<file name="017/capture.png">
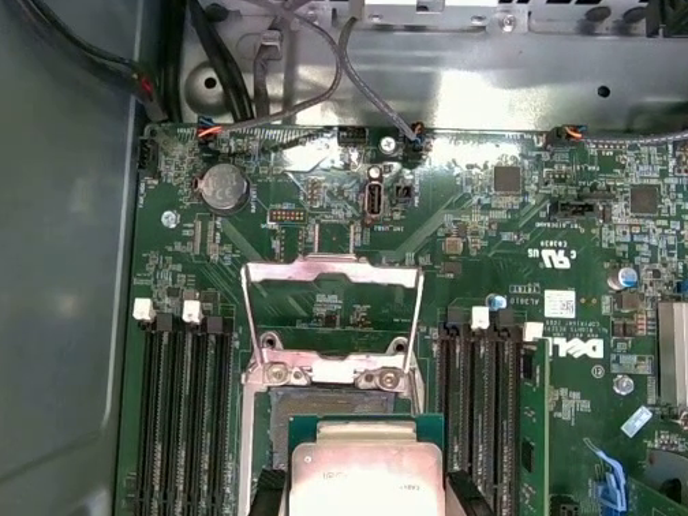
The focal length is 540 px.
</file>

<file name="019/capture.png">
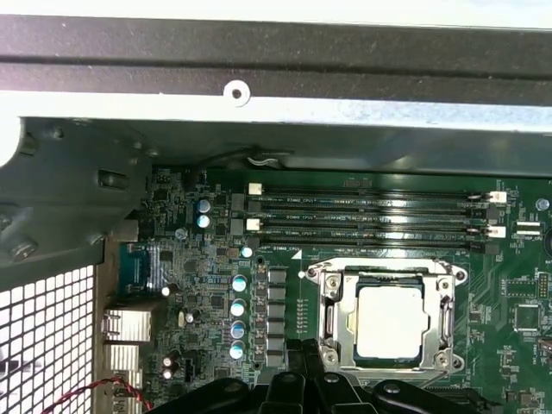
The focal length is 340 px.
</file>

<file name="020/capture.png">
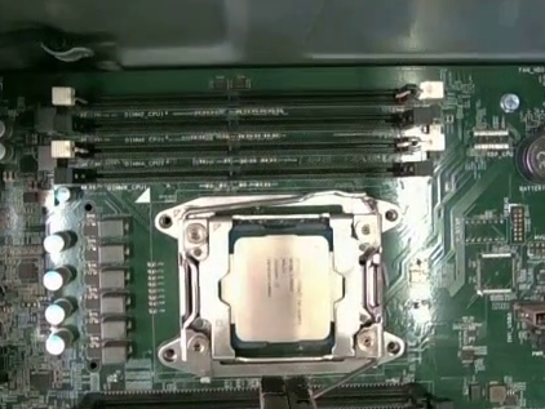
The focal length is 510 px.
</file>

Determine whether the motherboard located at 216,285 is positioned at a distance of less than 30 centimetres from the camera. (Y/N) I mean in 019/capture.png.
Y

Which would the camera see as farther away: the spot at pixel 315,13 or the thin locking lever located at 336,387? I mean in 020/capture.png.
I'd go with the thin locking lever located at 336,387.

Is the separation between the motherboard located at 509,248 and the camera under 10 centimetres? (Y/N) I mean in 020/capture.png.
N

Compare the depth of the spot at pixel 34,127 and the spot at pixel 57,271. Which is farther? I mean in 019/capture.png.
That would be the spot at pixel 57,271.

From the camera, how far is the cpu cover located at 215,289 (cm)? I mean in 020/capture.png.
Its depth is about 20.7 centimetres.

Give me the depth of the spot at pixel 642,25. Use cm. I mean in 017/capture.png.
Estimated at 25.7 centimetres.

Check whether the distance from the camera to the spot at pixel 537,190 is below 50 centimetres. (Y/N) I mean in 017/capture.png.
Y

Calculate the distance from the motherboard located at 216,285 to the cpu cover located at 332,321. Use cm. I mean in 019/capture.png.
The distance is about 7.4 centimetres.

